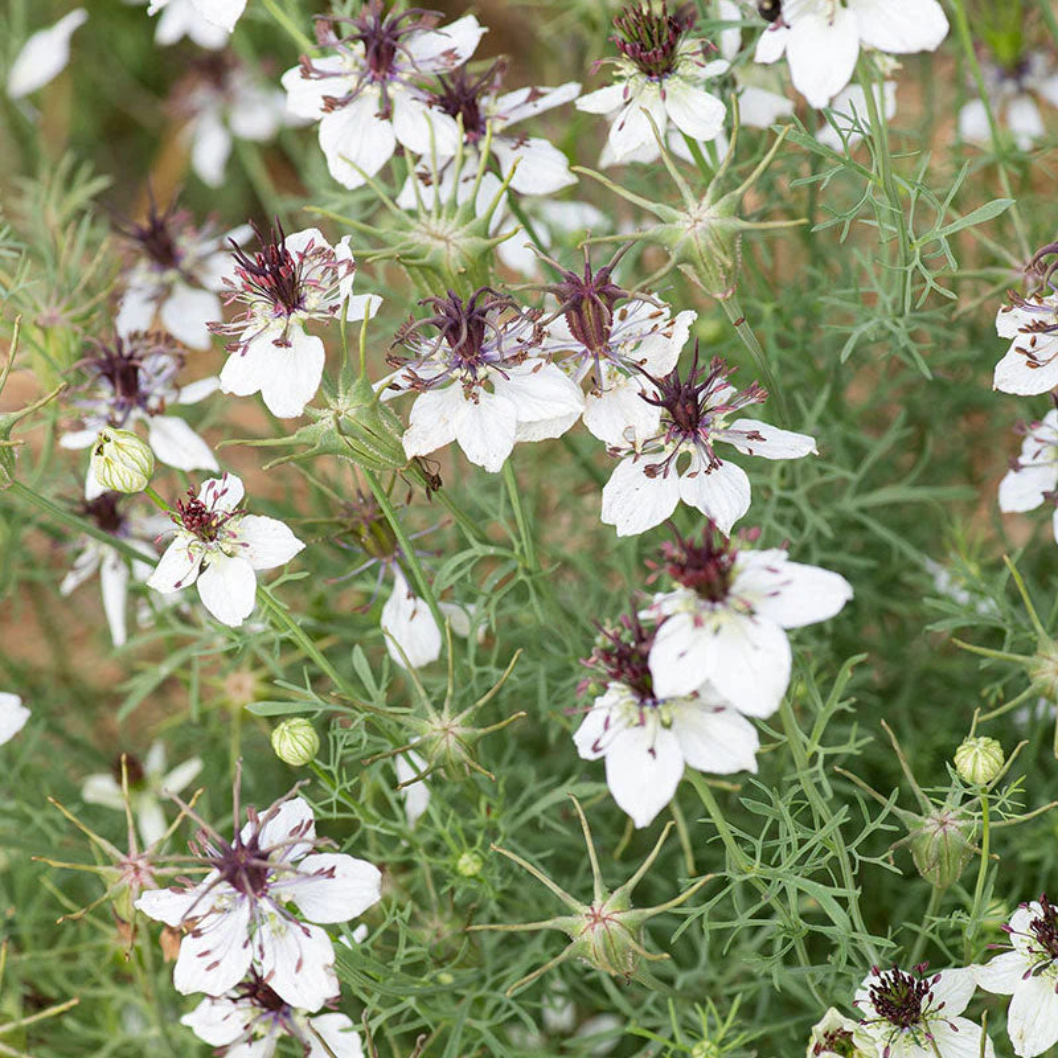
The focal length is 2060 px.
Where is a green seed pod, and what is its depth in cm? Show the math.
Pixel: (943, 845)
Opposite edges: (935, 886), (950, 807)
Size in pixels = sqrt((950 - 935)**2 + (886 - 807)**2) = 80 px
Actual size ~ 1.3 cm
Distance from the camera = focal length * actual size / size in pixels = 2060 * 1.3 / 80 = 33.5 cm
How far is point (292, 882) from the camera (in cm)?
33.3
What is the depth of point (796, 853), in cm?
34.8
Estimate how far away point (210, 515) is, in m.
0.346
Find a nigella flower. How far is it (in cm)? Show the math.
Pixel: (263, 910)
Opposite edges: (173, 968), (351, 857)
Size in pixels = sqrt((351 - 173)**2 + (968 - 857)**2) = 210 px
Actual size ~ 3.4 cm
Distance from the camera = focal length * actual size / size in pixels = 2060 * 3.4 / 210 = 33.4 cm
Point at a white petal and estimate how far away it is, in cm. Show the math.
Pixel: (643, 771)
Opposite edges: (638, 825), (648, 726)
Size in pixels = sqrt((648 - 638)**2 + (825 - 726)**2) = 100 px
Actual size ~ 1.5 cm
Distance from the camera = focal length * actual size / size in pixels = 2060 * 1.5 / 100 = 30.9 cm
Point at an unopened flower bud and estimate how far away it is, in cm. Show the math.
Pixel: (122, 460)
Opposite edges: (98, 435), (146, 487)
Size in pixels = sqrt((146 - 98)**2 + (487 - 435)**2) = 71 px
Actual size ~ 1.2 cm
Distance from the camera = focal length * actual size / size in pixels = 2060 * 1.2 / 71 = 34.8 cm
